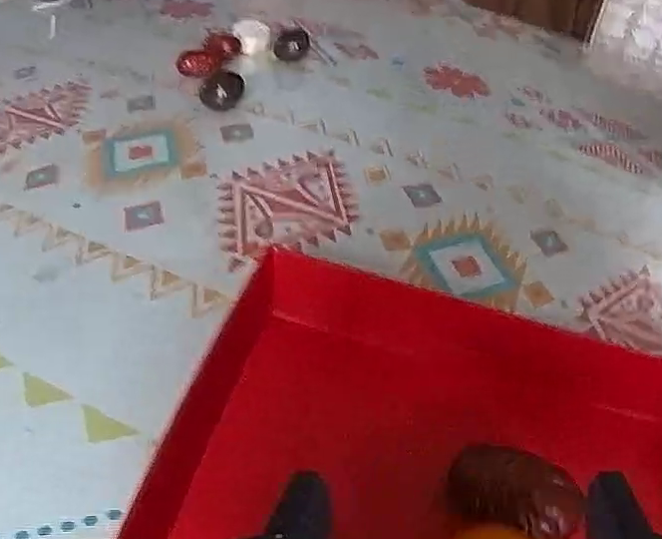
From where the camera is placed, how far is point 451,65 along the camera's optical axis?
46.3 cm

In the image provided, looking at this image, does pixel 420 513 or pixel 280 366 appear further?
pixel 280 366

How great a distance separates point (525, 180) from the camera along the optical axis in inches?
13.62

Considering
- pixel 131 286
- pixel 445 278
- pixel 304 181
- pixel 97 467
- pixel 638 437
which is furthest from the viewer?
pixel 304 181

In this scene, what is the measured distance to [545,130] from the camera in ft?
1.321

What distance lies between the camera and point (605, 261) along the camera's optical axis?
298 millimetres

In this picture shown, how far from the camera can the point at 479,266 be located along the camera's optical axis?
28.1 centimetres

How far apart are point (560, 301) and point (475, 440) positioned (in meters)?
0.097

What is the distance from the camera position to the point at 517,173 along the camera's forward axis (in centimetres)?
35.1

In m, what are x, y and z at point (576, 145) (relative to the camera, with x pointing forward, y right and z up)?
(0.393, 0.166, 0.089)

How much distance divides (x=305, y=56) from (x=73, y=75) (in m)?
0.169

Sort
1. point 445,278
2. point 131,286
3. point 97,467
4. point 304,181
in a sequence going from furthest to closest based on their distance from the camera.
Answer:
point 304,181
point 445,278
point 131,286
point 97,467

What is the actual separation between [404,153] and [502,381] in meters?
0.169

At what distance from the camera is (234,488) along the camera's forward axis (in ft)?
0.598

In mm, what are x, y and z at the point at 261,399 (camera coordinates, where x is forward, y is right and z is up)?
(208, -25, -44)

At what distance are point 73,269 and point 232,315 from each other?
0.323 ft

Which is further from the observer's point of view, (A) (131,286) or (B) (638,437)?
(A) (131,286)

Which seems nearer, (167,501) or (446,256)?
(167,501)

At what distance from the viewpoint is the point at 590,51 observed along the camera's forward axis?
0.573 metres

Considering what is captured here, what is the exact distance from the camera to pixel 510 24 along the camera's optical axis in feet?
1.917

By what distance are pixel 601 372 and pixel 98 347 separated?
190 mm

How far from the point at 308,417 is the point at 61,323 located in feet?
0.352

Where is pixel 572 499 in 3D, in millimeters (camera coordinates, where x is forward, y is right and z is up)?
(165, 71, -69)
